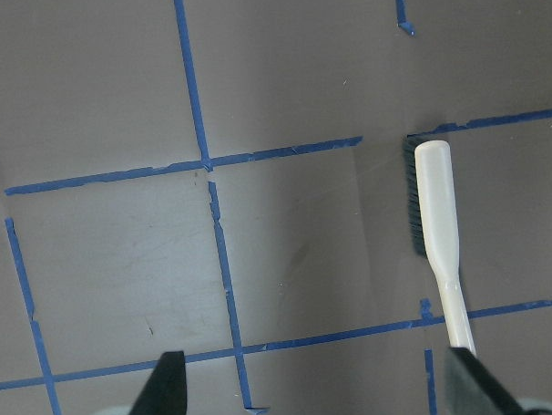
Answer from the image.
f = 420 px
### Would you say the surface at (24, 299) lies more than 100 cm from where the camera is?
No.

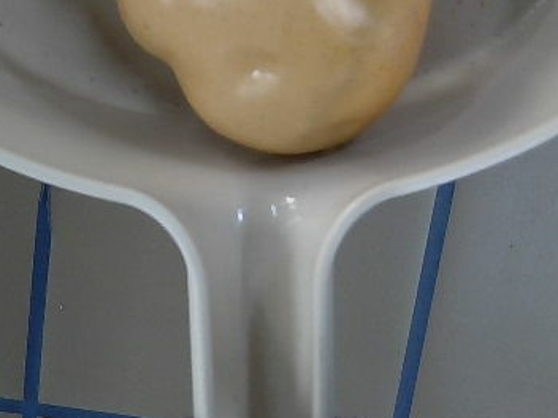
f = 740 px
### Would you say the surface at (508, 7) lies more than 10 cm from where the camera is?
Yes.

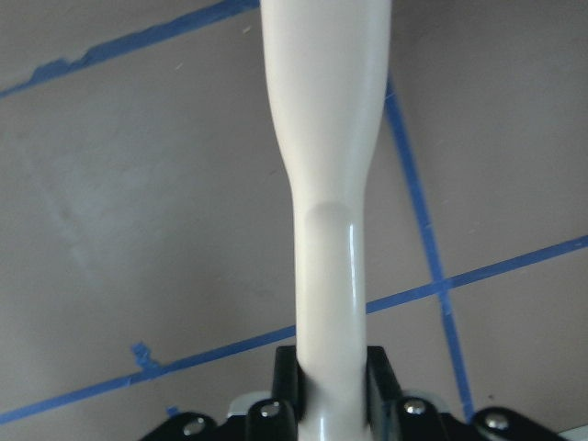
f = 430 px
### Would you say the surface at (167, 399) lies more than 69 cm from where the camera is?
No.

